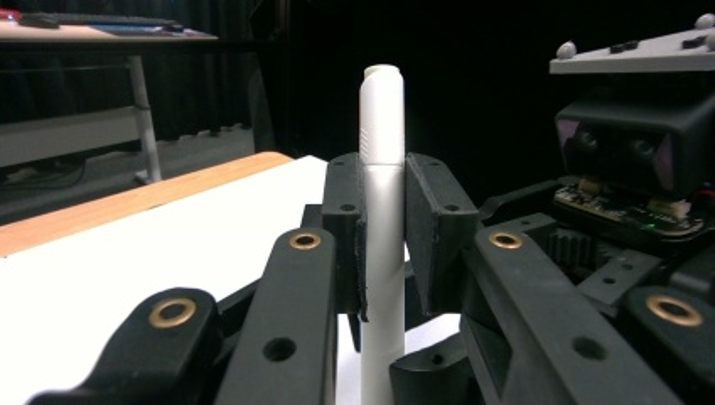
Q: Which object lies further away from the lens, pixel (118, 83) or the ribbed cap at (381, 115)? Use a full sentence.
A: Of pixel (118, 83) and the ribbed cap at (381, 115), the more distant from the viewpoint is pixel (118, 83).
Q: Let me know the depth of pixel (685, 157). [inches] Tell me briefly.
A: Pixel (685, 157) sits 4.6 inches from the camera.
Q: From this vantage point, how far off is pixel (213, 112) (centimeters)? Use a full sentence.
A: The estimated depth of pixel (213, 112) from the camera is 236.9 centimeters.
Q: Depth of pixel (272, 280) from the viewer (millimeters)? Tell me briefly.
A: Pixel (272, 280) has a depth from the camera of 63 millimeters.
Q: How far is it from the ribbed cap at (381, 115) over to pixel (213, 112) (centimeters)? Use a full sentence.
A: Between the ribbed cap at (381, 115) and pixel (213, 112), the distance is 249.8 centimeters.
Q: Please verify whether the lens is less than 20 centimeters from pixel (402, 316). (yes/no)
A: Yes
